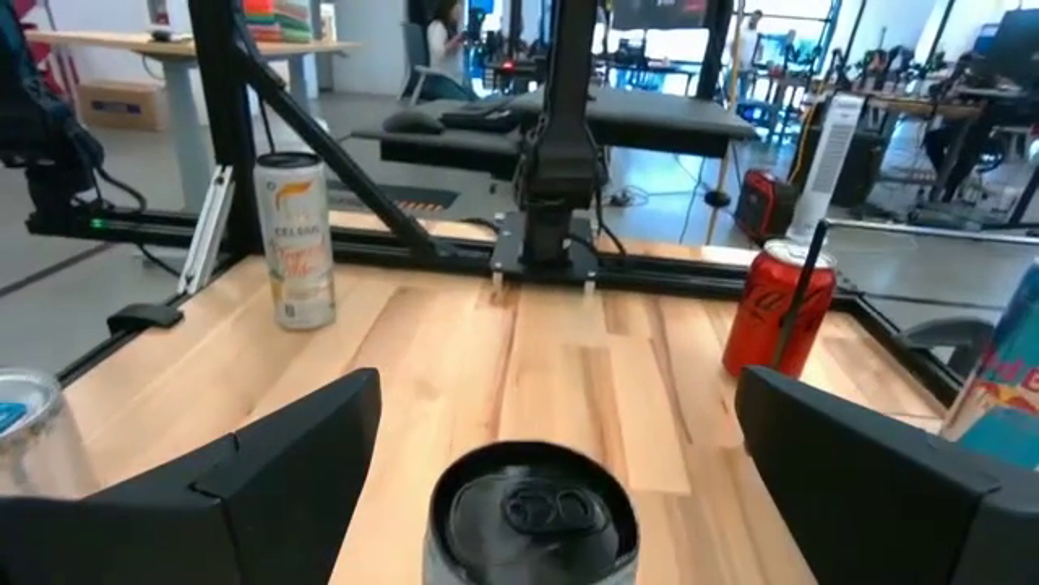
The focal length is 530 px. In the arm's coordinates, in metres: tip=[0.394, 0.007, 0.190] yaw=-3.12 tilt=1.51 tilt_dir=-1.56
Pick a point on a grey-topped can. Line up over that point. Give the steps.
Grey-topped can: at (533, 519)
Where the gripper would land: (541, 548)
Offset right in the picture ~ -0.002 m
Offset up in the picture ~ 0.008 m
Picture right, in the arm's axes = (cos(yaw), sin(yaw)) = (cos(-3.12), sin(-3.12)) = (-1.000, -0.022)
Picture up, in the arm's axes = (-sin(yaw), cos(yaw)) = (0.022, -1.000)
Move = offset right * picture right + offset up * picture up = -0.002 * (-1.000, -0.022) + 0.008 * (0.022, -1.000) = (0.002, -0.008) m
Target = tip + move = (0.394, 0.007) + (0.002, -0.008) = (0.396, -0.001) m
Distance to move = sqrt(0.002**2 + (-0.008)**2) = 0.008 m
Already lined up (within 0.02 m)? 0.008 < 0.02, so yes
